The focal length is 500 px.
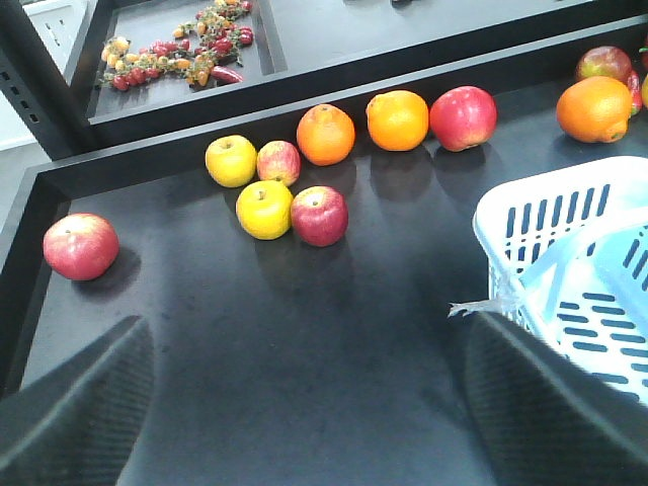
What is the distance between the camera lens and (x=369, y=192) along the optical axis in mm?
734

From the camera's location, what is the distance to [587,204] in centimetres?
52.7

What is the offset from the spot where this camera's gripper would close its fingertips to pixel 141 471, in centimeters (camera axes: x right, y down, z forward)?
(-15.1, 19.0, 32.9)

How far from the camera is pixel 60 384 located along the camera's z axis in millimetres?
90

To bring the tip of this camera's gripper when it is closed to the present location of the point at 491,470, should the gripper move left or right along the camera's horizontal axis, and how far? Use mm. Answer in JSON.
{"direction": "right", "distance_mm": 35}

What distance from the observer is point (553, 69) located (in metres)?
0.828

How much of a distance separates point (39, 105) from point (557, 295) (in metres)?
0.735

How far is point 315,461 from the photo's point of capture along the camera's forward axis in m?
0.489

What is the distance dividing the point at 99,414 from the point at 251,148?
709mm

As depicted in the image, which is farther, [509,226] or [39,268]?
[39,268]

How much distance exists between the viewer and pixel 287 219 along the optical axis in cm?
67.4

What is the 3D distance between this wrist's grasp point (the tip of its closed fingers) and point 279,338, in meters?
0.483

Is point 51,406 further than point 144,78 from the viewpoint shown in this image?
No

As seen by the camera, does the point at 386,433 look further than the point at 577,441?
Yes

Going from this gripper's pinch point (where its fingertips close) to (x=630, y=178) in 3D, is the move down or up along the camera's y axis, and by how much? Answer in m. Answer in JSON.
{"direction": "up", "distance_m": 0.074}

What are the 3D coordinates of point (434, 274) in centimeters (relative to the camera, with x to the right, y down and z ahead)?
(15.1, 6.3, 61.5)

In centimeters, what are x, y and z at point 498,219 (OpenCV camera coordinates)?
(18.5, -0.4, 49.6)

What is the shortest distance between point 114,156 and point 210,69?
33.2cm

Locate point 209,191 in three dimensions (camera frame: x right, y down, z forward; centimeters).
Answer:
(-16.4, -5.1, 80.1)

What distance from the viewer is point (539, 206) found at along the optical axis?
0.524 m

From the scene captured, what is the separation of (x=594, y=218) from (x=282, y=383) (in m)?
0.375

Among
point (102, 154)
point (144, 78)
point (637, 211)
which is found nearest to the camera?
point (637, 211)

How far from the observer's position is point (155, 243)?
2.424 ft

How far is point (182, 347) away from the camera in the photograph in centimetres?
60.4

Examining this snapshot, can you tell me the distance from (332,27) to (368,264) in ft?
2.207

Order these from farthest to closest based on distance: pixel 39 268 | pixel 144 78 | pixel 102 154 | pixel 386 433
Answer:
pixel 144 78 → pixel 102 154 → pixel 39 268 → pixel 386 433

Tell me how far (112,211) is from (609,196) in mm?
688
